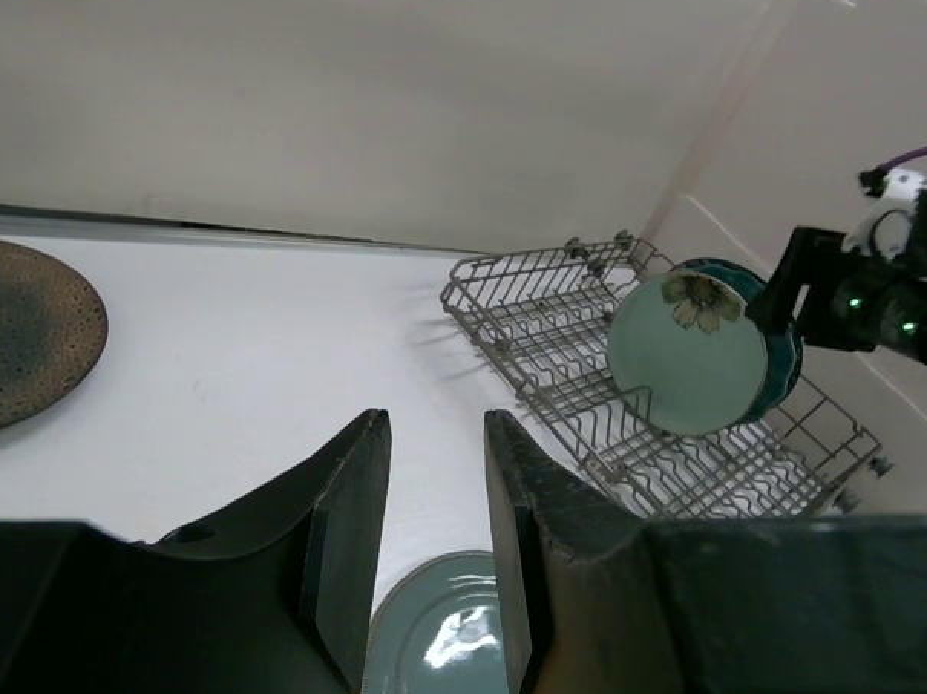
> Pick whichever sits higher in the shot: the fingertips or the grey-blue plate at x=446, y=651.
the fingertips
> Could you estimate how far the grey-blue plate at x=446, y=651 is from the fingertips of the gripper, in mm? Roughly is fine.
382
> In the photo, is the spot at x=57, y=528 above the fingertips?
no
